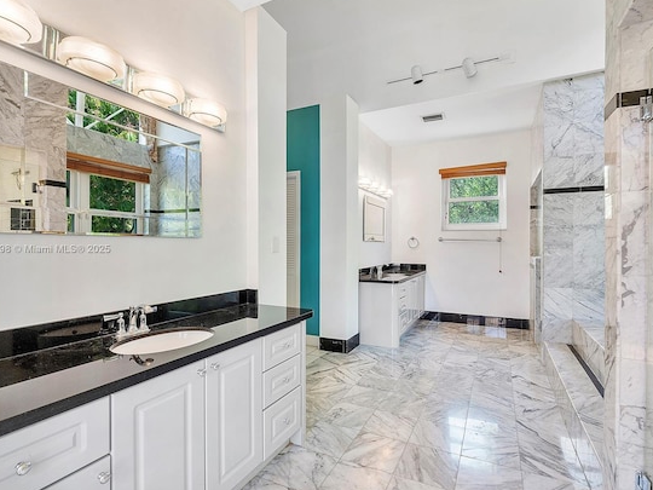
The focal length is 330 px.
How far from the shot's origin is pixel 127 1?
1697 mm

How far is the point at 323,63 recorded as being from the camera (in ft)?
11.7

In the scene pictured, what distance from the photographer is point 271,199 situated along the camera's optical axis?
247 centimetres

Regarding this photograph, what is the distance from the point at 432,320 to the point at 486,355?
5.44 ft

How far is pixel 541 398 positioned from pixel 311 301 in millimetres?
2440

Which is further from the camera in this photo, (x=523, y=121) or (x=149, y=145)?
(x=523, y=121)

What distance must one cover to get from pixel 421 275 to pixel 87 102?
4500 mm

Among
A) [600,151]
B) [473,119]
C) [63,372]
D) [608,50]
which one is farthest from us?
[473,119]

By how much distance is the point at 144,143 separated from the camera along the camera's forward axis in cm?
177

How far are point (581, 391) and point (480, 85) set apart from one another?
272 centimetres

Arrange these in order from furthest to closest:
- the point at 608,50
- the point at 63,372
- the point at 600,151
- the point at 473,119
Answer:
1. the point at 473,119
2. the point at 600,151
3. the point at 608,50
4. the point at 63,372

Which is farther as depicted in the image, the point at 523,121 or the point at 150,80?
the point at 523,121

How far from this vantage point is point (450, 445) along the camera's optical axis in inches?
80.7

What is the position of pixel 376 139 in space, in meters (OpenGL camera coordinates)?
(0.77, 1.58, -5.02)

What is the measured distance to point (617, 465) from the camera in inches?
51.7

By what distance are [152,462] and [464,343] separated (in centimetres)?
381

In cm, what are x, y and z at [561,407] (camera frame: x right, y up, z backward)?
(177, -121, -241)

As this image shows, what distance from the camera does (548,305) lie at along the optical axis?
333cm

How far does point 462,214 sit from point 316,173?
8.53 feet

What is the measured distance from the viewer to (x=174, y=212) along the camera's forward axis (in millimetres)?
1909

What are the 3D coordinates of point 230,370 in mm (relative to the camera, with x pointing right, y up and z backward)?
(-423, -559, -1499)

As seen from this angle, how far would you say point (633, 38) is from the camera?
1341mm

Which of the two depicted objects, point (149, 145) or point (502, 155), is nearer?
point (149, 145)
